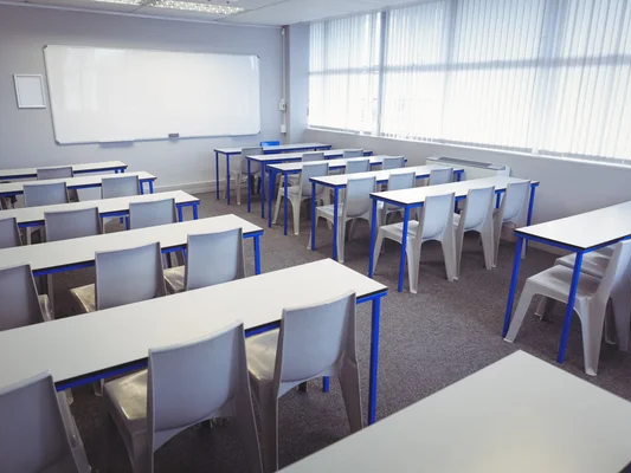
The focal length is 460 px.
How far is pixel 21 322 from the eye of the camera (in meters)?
2.35

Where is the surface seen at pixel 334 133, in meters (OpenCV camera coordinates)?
(0.34, -1.87, 8.37)

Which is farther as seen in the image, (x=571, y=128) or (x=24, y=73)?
(x=24, y=73)

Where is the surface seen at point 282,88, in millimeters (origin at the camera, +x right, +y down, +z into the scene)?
(-642, -2869, 8944)

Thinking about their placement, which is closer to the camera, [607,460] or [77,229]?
[607,460]

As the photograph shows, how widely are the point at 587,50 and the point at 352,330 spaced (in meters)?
4.38

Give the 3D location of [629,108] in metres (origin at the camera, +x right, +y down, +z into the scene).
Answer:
(3.01, -1.23, 4.50)

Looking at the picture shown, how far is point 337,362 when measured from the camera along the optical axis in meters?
2.09

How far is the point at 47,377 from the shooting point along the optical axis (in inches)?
51.3

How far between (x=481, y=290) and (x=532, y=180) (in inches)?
72.4

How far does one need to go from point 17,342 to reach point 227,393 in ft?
2.69

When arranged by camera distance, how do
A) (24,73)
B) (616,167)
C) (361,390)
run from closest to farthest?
(361,390), (616,167), (24,73)

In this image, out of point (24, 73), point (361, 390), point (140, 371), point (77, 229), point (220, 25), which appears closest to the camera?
point (140, 371)

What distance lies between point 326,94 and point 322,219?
318 centimetres

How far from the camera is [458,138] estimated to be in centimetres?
620

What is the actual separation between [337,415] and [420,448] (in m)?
1.41

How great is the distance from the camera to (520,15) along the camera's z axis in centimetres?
525

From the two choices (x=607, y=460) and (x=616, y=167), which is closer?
(x=607, y=460)

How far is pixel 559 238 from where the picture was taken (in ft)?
10.1

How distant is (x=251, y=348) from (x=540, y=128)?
4.53 meters

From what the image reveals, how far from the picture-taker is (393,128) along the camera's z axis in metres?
7.20

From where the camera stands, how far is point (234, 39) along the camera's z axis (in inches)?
323

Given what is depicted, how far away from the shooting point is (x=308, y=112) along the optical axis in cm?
910
